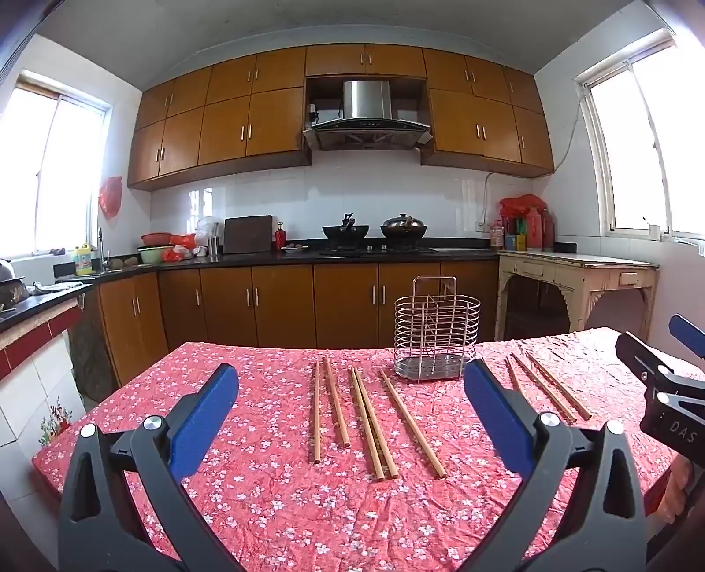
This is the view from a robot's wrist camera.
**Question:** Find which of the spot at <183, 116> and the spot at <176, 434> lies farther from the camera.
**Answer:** spot at <183, 116>

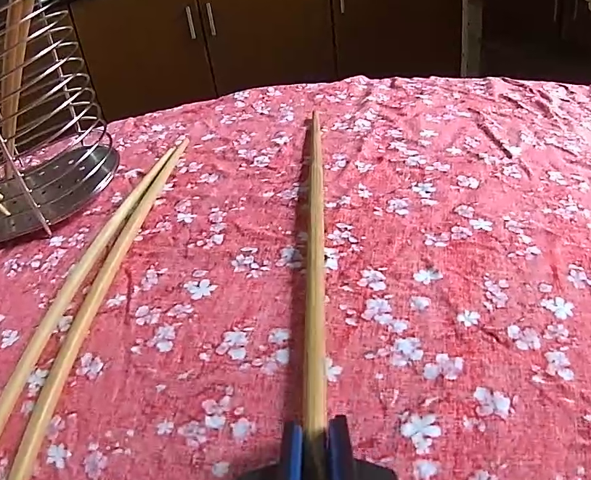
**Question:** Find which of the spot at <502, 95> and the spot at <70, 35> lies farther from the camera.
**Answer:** spot at <70, 35>

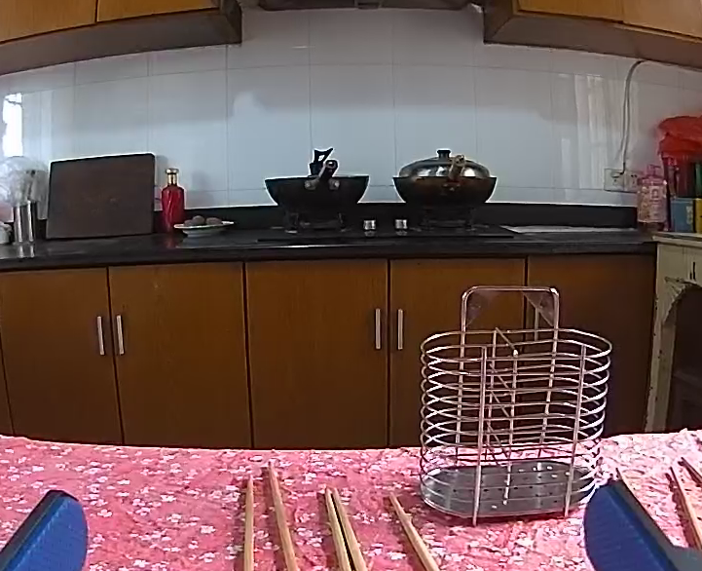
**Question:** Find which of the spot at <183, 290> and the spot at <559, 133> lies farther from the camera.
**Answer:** spot at <559, 133>

